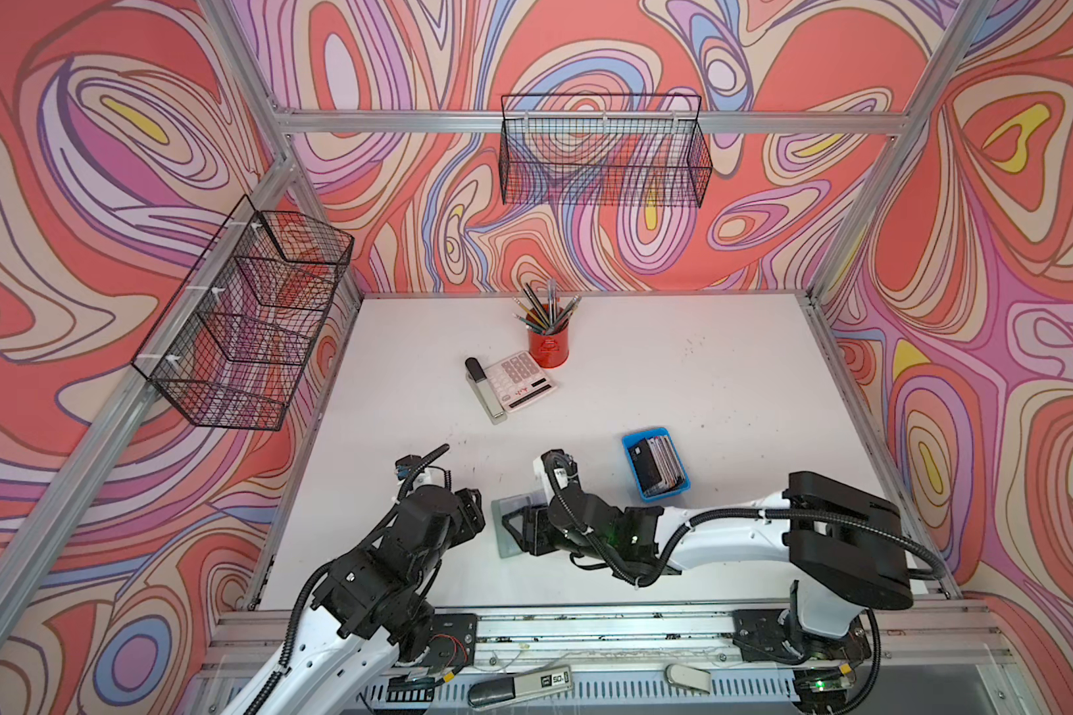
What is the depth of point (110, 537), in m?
0.590
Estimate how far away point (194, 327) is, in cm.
68.2
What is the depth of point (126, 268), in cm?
62.4
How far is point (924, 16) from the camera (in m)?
0.820
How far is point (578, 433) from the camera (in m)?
0.997
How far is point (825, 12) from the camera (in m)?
0.818
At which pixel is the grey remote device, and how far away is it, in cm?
(516, 687), 66.7 cm
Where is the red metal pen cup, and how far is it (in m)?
(551, 351), 1.046 m
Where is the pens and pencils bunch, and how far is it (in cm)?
(550, 320), 106.3 cm
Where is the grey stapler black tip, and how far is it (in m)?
(475, 373), 1.022 m
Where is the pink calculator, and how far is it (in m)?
(517, 381), 1.037 m
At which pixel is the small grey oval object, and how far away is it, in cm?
(680, 675), 69.1 cm
